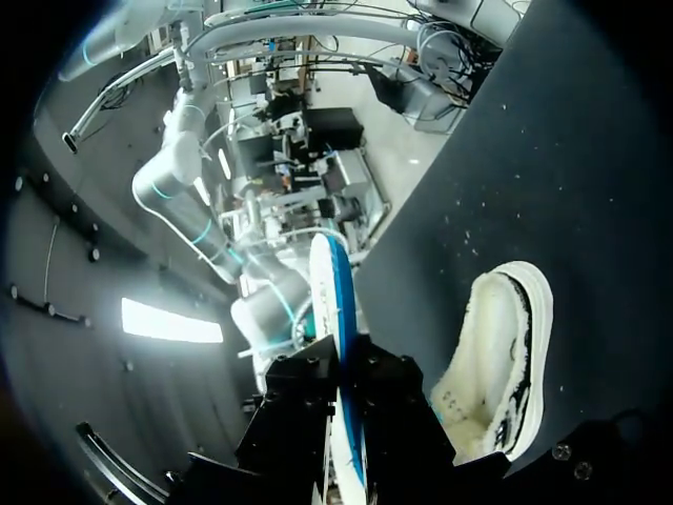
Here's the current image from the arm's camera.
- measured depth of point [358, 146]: 2.096 metres
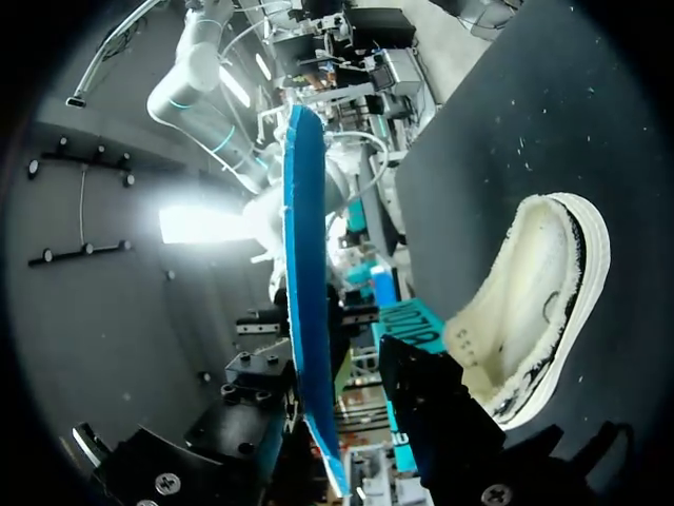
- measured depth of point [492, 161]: 0.179 metres
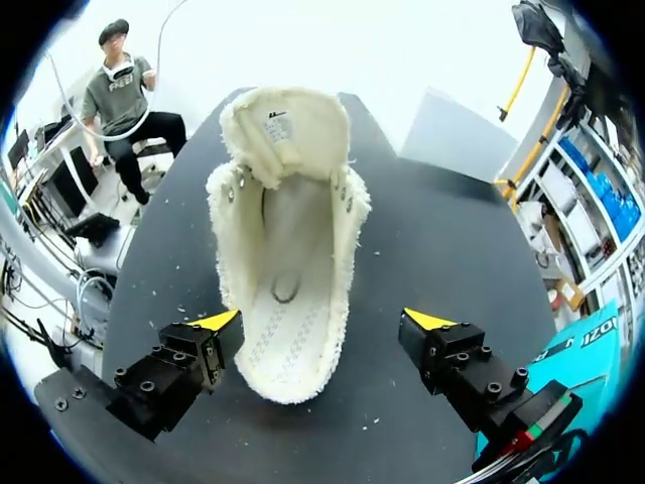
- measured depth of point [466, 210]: 0.304 metres
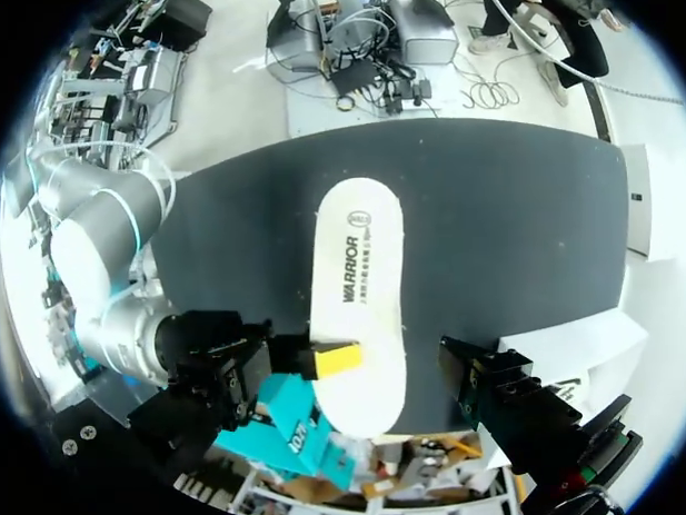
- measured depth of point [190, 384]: 0.057 metres
